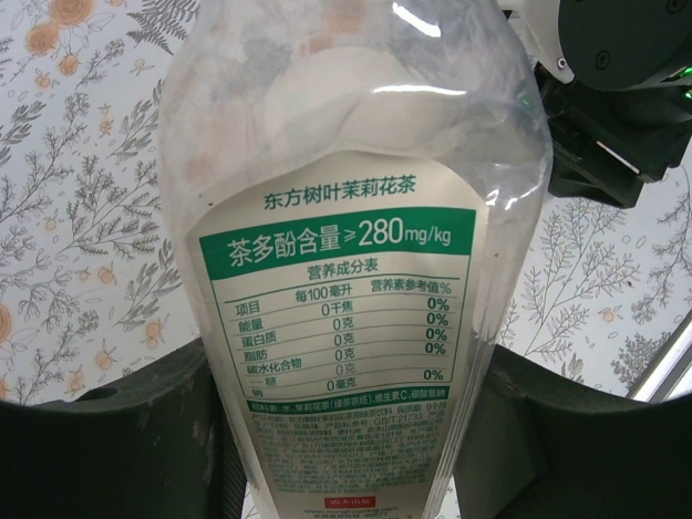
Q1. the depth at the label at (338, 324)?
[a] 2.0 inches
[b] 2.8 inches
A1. b

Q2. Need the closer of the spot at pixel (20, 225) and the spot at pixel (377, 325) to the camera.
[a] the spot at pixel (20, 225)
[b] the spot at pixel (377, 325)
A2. b

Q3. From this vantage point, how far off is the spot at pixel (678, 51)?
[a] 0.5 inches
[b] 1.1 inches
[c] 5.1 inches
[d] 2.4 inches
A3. c

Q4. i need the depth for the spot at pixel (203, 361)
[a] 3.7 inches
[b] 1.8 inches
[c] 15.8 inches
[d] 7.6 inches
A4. a

